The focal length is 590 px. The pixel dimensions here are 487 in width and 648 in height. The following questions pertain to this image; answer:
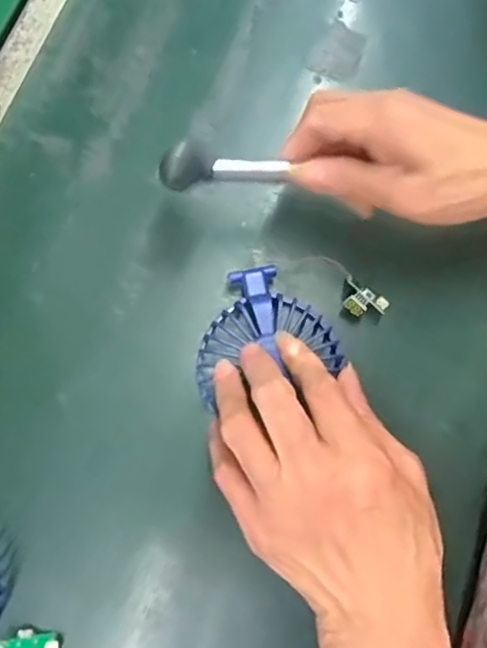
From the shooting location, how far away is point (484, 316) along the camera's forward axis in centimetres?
38.7

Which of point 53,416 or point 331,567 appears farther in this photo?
point 53,416

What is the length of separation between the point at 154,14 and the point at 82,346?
0.248 m

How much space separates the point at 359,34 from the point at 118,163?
20.5 centimetres

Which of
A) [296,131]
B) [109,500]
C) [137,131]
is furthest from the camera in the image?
[137,131]

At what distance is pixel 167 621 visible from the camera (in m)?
0.344

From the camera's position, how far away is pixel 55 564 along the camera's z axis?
34.6 cm

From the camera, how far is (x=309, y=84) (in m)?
0.409

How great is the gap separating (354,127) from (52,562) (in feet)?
0.955

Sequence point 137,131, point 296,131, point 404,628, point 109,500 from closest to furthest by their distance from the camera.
1. point 404,628
2. point 296,131
3. point 109,500
4. point 137,131

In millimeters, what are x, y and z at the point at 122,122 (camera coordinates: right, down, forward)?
(-85, -143, 396)

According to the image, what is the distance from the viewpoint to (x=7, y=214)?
0.380m

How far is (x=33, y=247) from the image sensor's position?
1.232 feet

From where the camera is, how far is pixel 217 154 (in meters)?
0.393

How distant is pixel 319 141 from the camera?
12.45 inches

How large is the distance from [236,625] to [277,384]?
14.9cm

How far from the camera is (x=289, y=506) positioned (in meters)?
0.284

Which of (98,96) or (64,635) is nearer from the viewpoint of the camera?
(64,635)

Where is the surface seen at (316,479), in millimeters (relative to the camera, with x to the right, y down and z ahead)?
(32, 69, 279)

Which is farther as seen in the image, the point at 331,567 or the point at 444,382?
the point at 444,382

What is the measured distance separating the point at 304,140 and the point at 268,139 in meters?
0.088

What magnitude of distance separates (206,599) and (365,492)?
0.133m

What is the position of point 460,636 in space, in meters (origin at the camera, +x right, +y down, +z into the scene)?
(0.114, 0.162, 0.337)
